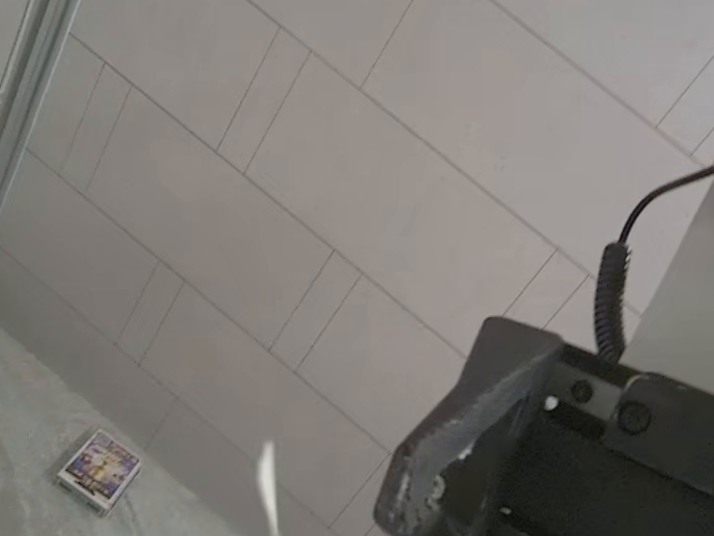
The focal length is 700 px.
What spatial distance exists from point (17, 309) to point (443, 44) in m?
0.56

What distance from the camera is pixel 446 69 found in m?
0.67

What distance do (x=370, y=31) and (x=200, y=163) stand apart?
0.21 m

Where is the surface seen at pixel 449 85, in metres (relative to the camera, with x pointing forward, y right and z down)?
(0.671, 0.078, -0.146)

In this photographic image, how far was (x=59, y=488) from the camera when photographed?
2.078 ft

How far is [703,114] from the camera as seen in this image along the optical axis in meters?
0.63

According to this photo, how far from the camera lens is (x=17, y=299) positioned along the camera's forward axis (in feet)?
2.67

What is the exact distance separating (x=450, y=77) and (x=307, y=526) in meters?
0.47

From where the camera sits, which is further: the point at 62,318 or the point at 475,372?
the point at 62,318

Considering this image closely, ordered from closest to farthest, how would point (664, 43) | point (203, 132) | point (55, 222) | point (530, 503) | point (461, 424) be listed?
point (461, 424), point (530, 503), point (664, 43), point (203, 132), point (55, 222)

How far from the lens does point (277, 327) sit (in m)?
0.75

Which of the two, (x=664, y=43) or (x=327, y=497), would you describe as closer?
(x=664, y=43)

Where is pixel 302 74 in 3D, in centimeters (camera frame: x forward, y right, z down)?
(69.7, -5.7, -16.6)

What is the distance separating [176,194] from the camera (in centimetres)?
74.6

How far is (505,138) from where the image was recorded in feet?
2.19

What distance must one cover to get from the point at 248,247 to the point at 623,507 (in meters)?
0.60

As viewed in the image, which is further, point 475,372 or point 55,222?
point 55,222

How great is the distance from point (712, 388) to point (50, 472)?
629 mm

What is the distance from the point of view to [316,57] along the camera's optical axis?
2.269ft

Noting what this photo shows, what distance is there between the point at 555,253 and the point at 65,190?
0.52 m

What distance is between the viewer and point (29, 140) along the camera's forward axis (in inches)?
30.42

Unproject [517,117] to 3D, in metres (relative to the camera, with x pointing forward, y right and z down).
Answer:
(0.663, 0.138, -0.117)

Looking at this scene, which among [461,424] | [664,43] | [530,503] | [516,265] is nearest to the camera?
[461,424]
